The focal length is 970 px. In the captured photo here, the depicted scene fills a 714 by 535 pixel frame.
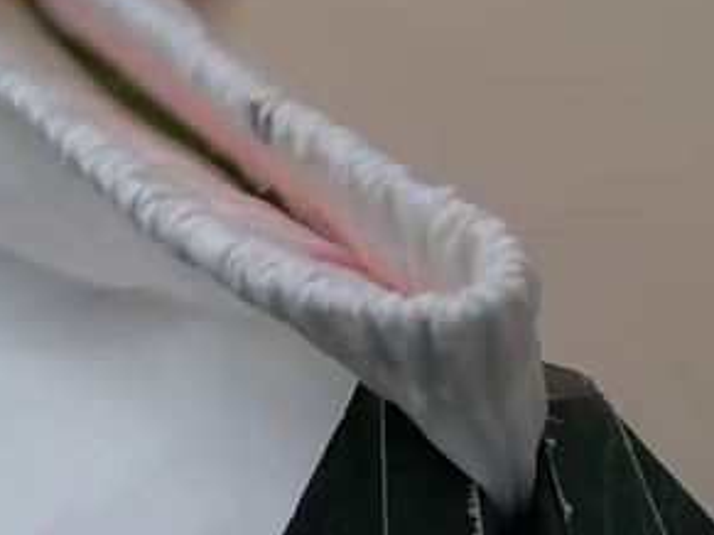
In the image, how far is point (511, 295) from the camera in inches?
2.48

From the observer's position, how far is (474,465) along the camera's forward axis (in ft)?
0.216

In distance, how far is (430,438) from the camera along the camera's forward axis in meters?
0.067

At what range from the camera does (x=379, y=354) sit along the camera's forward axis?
0.215ft

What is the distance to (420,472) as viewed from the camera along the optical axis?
2.58 inches

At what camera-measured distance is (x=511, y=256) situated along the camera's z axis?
0.067 metres

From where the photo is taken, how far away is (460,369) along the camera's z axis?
6.3 cm
